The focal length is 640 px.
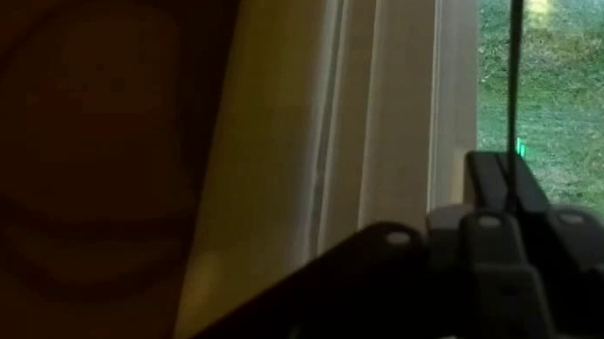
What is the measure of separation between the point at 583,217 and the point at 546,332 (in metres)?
0.04

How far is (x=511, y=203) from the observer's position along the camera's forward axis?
0.13m

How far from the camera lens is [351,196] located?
26.7cm

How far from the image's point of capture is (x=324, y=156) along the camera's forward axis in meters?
0.26

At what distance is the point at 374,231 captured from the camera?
0.12m

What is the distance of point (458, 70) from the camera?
38.9cm

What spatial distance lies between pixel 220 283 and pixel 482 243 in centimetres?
13.7

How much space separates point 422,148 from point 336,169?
62 mm

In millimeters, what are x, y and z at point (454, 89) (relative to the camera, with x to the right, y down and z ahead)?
(94, -49, 384)

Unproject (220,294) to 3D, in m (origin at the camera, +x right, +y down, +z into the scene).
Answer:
(-0.028, 0.044, 0.236)

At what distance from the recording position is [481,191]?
0.14 m

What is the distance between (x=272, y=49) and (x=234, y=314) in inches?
7.01

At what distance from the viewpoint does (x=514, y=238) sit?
0.12m

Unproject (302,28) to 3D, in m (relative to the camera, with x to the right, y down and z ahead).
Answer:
(0.001, -0.060, 0.270)

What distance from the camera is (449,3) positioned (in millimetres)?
395

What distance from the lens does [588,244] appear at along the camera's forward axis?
114 mm

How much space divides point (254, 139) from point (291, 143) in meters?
0.01
